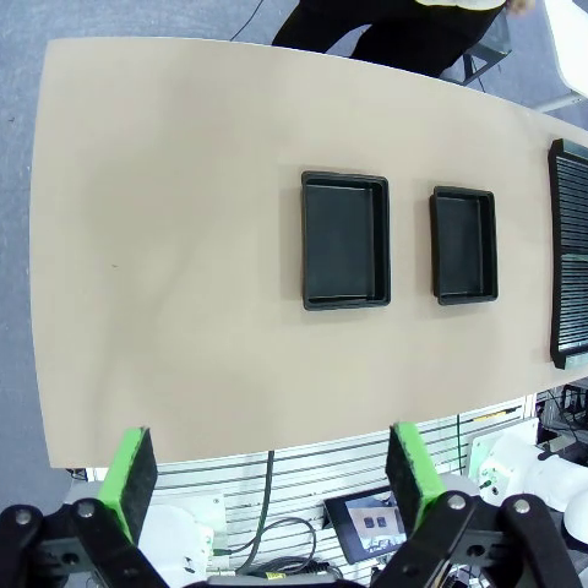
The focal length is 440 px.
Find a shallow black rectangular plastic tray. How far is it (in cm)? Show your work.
Location: (346, 207)
Edge pixels: (303, 240), (389, 239)
Span in the image = sqrt((389 - 303)**2 + (240 - 239)**2) = 86 px
Actual span ~ 12.9 cm
Distance = focal length * actual span / span in the image = 440 * 12.9 / 86 = 66.0 cm
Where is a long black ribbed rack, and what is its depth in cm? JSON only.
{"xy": [573, 165], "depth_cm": 77.0}
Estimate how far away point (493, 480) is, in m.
0.895
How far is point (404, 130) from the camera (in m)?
0.655
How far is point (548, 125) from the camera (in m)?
0.767
